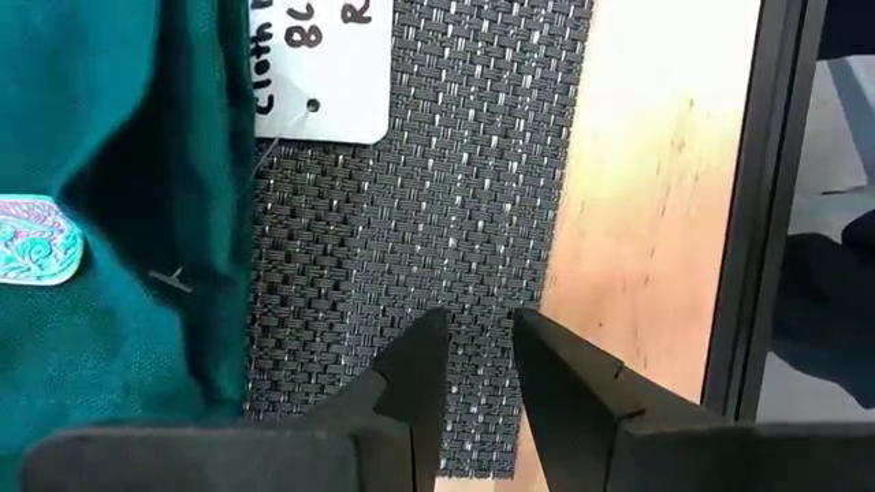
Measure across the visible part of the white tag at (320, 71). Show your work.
Real size ≈ 3.2 cm
Edge pixels: (249, 70), (390, 72)
Apparent size = sqrt((390 - 249)^2 + (72 - 70)^2) = 141 px
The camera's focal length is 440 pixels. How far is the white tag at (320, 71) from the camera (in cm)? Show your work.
Depth = focal length * real size / apparent size = 440 * 3.2 / 141 = 10.0 cm
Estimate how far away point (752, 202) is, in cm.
13.3
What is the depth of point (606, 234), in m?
0.126
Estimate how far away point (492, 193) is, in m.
0.116
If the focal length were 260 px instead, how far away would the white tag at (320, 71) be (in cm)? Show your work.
Depth = focal length * real size / apparent size = 260 * 3.2 / 141 = 5.9 cm
